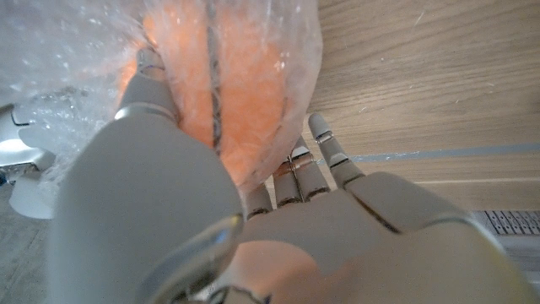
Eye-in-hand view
Operator: how far away is the point at (353, 27) from the camera in this shot
Use inches.
Robot: 5.2 in
Operator: I want to know how far the point at (350, 65) is from the camera. Use inches.
Robot: 6.1 in
Operator: Work out how far the point at (350, 65) is from the point at (353, 27). Use inches.
Robot: 1.1 in
